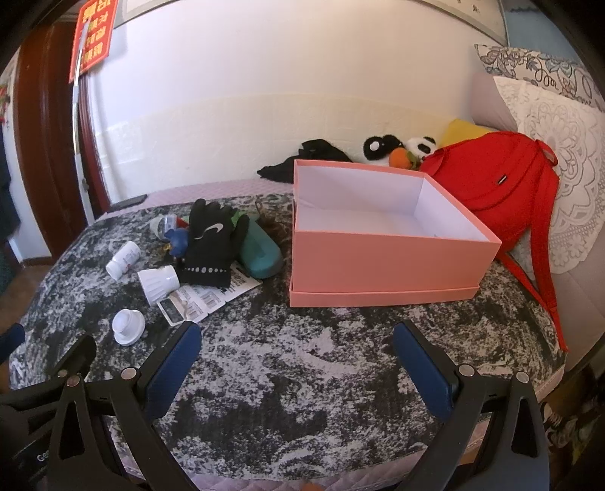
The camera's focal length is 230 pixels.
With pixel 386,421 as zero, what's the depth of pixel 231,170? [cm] About 67.2 cm
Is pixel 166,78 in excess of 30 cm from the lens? Yes
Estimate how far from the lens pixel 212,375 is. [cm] About 22.4 cm
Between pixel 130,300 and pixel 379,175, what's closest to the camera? Pixel 130,300
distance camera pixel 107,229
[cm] About 52.9 cm
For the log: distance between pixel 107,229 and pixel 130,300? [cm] About 40.8 cm
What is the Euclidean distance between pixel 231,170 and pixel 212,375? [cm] About 80.4 cm
